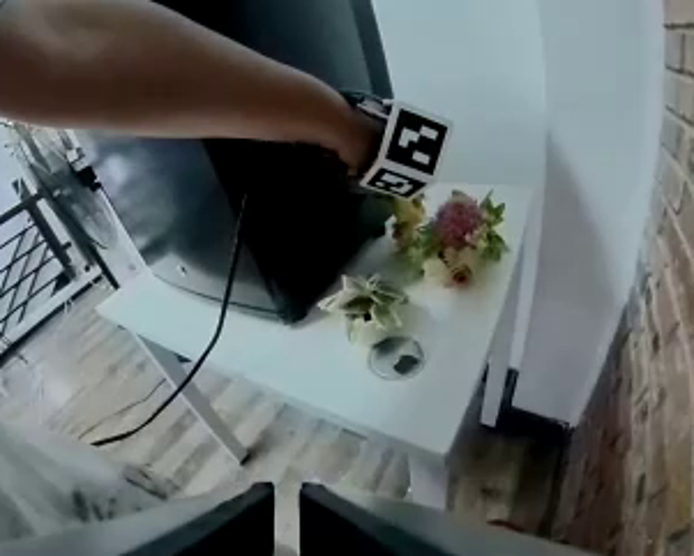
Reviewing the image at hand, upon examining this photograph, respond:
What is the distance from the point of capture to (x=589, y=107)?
0.528m

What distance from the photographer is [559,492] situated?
75.5 cm

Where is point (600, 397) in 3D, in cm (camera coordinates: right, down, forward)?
(56.7, 24.4, 67.4)

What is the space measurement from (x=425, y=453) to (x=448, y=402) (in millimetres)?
56

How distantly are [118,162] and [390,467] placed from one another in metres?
1.076

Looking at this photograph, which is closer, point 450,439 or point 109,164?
point 450,439

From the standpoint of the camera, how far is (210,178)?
363mm

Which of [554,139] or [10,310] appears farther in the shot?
[10,310]

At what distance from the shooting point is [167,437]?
1229mm

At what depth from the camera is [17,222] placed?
7.287 feet

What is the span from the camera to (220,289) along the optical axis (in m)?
0.506

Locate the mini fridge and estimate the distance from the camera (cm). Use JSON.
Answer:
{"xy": [287, 1], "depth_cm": 37.7}

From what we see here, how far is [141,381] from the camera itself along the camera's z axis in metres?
1.539

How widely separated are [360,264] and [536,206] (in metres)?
0.403

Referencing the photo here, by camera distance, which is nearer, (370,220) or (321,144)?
(321,144)

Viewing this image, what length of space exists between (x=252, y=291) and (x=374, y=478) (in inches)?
32.90

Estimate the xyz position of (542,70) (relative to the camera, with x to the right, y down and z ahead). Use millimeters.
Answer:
(341, -359, 543)

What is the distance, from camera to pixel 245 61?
23.6cm
